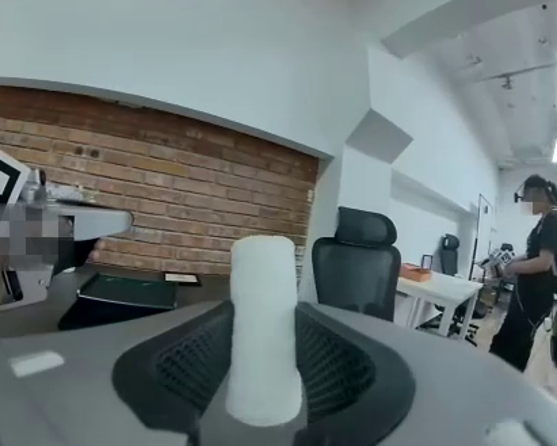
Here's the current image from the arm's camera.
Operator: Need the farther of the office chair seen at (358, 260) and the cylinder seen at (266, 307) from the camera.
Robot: office chair
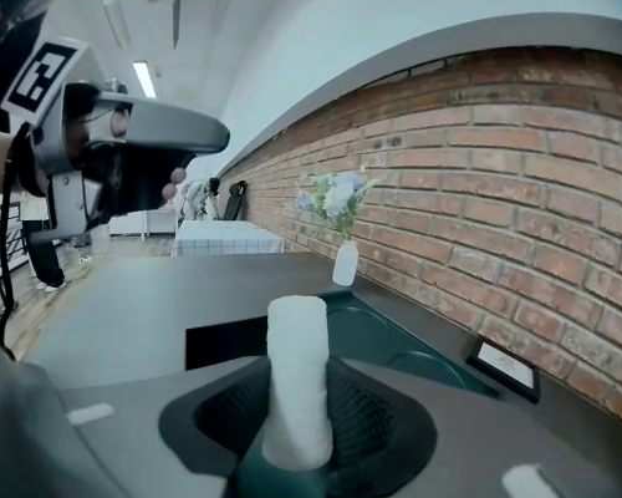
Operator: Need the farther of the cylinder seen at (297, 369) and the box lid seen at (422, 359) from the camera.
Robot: box lid
